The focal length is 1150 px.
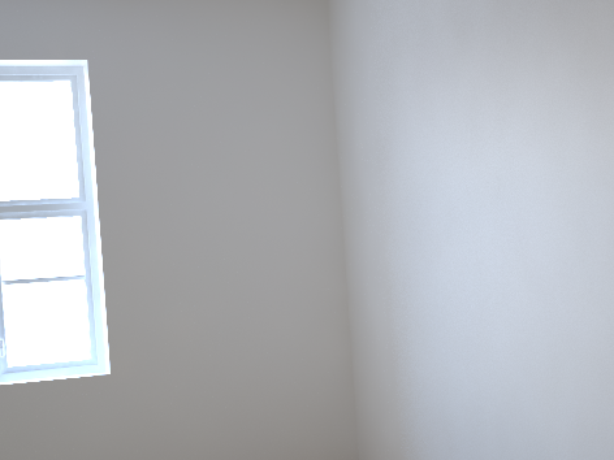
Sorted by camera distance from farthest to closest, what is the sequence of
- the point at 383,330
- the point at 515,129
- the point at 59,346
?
the point at 59,346
the point at 383,330
the point at 515,129

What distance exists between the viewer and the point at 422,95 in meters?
5.45

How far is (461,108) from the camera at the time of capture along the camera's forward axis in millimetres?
5005

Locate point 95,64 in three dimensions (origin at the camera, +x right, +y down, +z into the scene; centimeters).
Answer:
(-113, -90, 647)

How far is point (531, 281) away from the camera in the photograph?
4.43 meters

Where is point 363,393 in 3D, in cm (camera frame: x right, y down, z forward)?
(32, 94, 659)

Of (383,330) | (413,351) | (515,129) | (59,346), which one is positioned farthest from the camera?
(59,346)

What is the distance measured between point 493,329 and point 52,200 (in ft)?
9.47

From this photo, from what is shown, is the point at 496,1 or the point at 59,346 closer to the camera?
the point at 496,1

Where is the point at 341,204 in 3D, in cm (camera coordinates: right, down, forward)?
(21, -15, 680)

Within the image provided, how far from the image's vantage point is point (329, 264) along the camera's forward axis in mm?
6762

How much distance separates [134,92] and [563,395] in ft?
10.8

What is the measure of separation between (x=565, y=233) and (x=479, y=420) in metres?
1.20

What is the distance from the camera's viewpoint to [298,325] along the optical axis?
6.70 m

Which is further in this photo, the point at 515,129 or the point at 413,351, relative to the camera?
the point at 413,351

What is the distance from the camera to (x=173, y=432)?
21.3 feet

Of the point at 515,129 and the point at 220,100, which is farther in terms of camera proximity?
the point at 220,100

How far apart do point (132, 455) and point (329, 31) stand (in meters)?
2.66

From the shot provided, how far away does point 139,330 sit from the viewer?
6464mm

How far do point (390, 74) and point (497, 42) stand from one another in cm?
128

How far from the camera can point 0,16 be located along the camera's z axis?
6.36 m

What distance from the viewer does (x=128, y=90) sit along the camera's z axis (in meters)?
6.51

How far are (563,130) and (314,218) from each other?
2.80 meters
